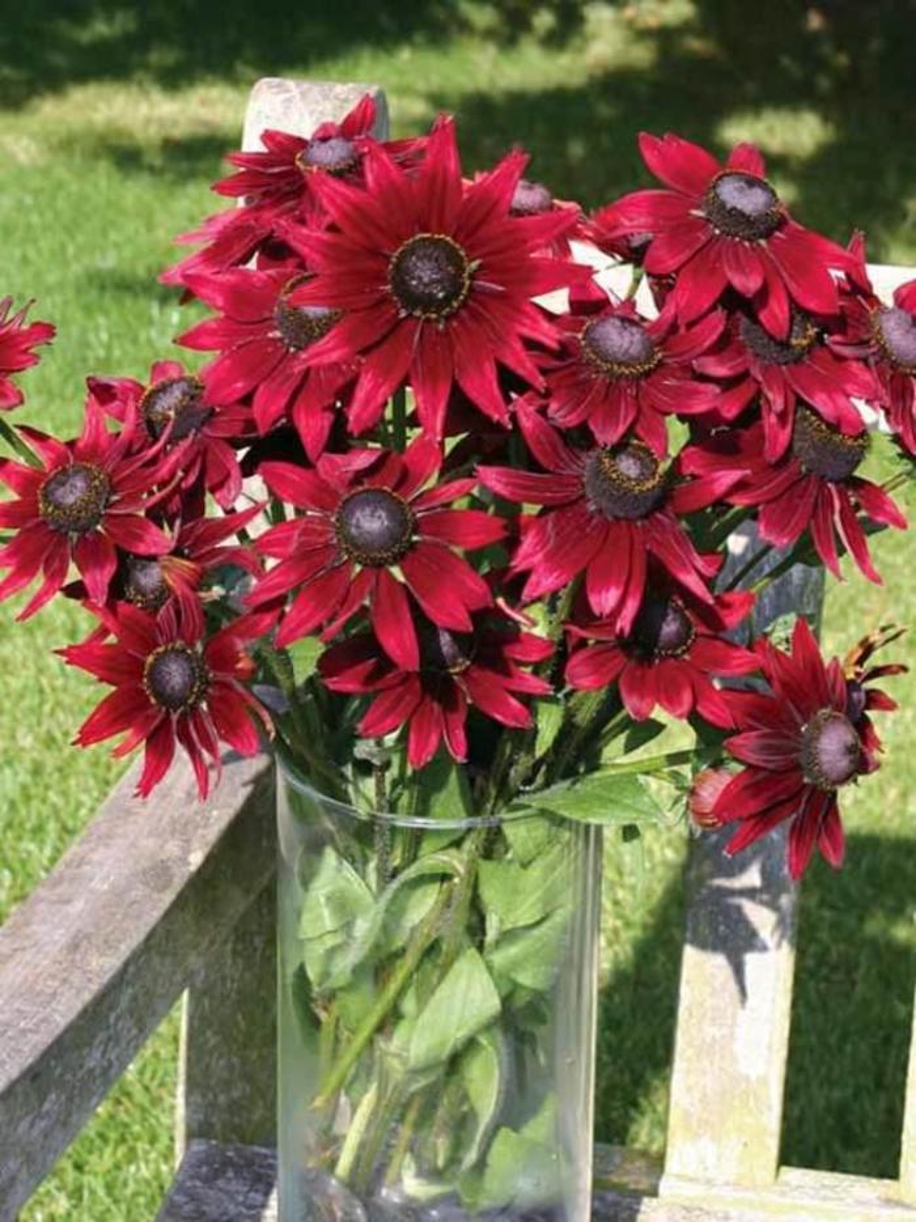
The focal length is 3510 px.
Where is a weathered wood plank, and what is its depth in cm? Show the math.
Location: (738, 975)
Opposite edges: (717, 1179), (775, 556)
Span in pixels = √((775 − 717)² + (1179 − 556)²) = 626 px
True span ≈ 25.1 cm
Depth = focal length × true span ÷ span in pixels = 3510 × 25.1 ÷ 626 = 140.7 cm
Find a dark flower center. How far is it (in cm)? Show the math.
Location: (429, 276)
Opposite edges: (428, 233), (432, 318)
Span in pixels = √((432 − 428)² + (318 − 233)²) = 85 px
True span ≈ 2.5 cm
Depth = focal length × true span ÷ span in pixels = 3510 × 2.5 ÷ 85 = 103.2 cm
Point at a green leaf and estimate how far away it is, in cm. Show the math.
Location: (599, 800)
Opposite edges: (516, 803), (657, 803)
Span in pixels = 657 − 516 = 141 px
True span ≈ 4.5 cm
Depth = focal length × true span ÷ span in pixels = 3510 × 4.5 ÷ 141 = 112.0 cm
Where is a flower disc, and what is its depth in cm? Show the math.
Location: (830, 750)
Opposite edges: (828, 789), (831, 709)
Span in pixels = √((831 − 828)² + (789 − 709)²) = 80 px
True span ≈ 2.4 cm
Depth = focal length × true span ÷ span in pixels = 3510 × 2.4 ÷ 80 = 105.3 cm
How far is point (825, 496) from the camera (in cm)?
105.2
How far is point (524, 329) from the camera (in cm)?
101.5
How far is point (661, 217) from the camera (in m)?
1.058
